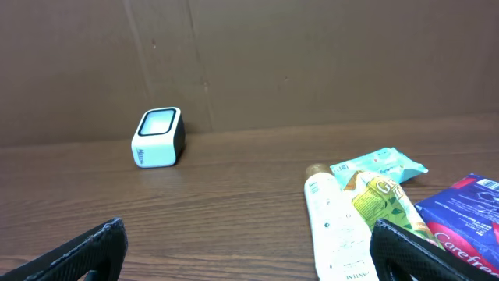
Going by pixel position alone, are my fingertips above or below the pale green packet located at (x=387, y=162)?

below

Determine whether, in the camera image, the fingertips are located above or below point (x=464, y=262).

above

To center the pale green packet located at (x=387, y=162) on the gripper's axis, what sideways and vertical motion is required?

right: 21.7 centimetres and down: 12.5 centimetres

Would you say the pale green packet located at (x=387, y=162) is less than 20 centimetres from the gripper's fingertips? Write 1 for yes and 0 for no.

0

